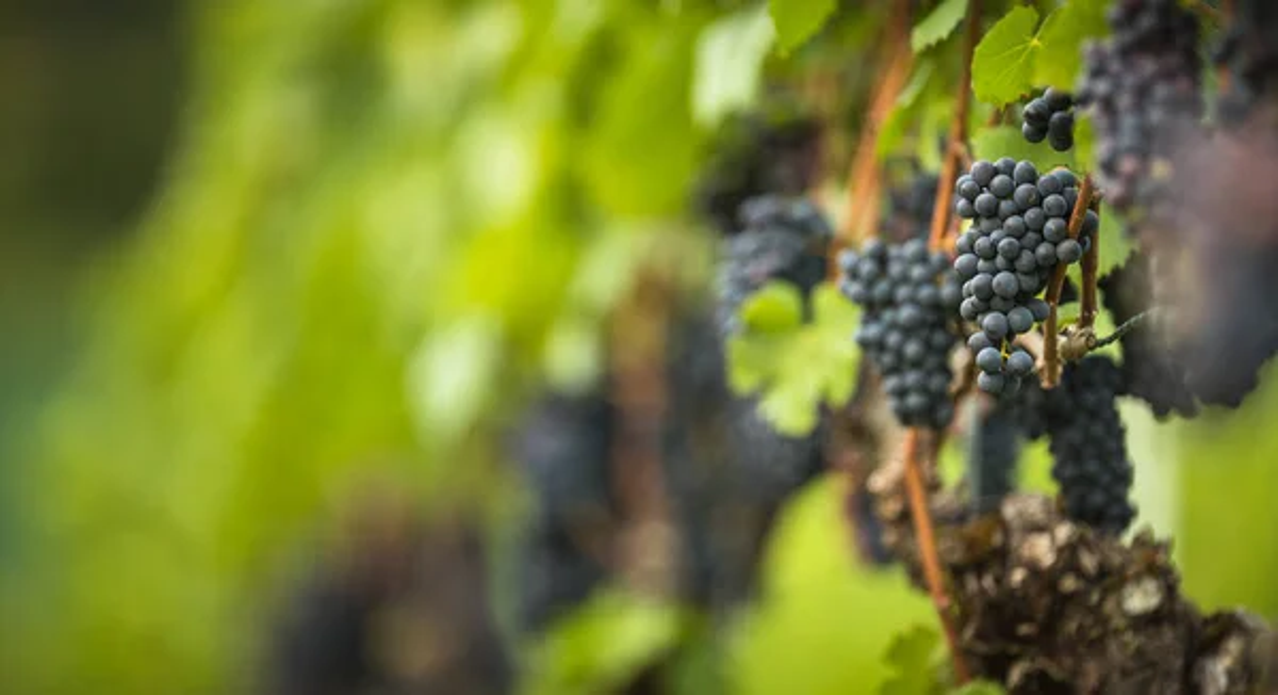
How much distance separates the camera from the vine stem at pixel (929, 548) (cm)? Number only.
134
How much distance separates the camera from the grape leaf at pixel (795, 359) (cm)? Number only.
143
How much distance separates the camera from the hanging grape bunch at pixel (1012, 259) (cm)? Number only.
116
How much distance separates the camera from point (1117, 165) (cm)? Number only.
115
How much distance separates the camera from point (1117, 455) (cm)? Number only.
129
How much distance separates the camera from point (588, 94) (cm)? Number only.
198
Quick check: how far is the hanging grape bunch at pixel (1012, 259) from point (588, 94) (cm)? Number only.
87
